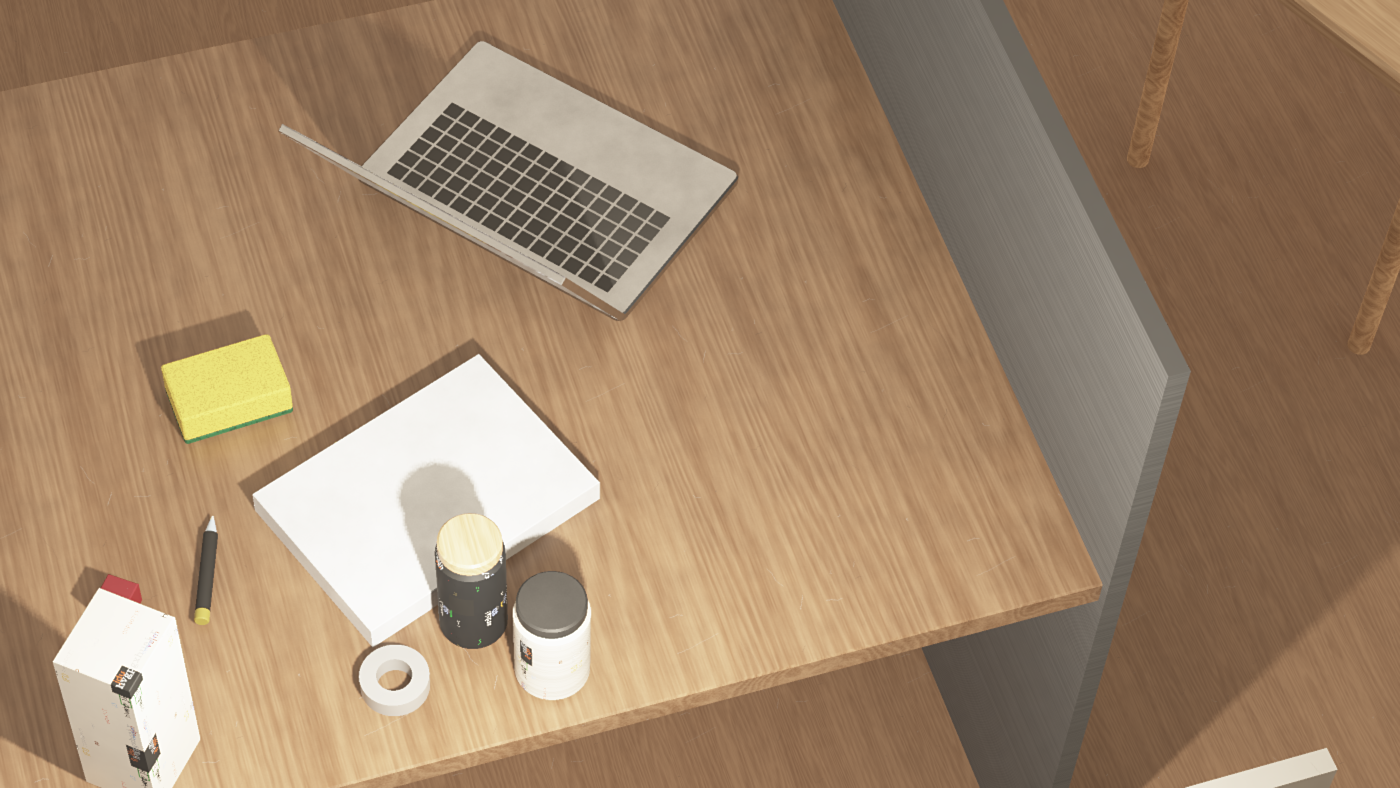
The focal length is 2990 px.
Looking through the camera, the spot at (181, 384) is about 2.77 metres away.
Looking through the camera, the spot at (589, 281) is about 2.89 metres away.
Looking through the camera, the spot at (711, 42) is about 3.09 metres away.
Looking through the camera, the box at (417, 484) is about 2.73 metres away.
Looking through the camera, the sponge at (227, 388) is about 2.77 metres away.
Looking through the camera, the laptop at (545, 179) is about 2.96 metres away.
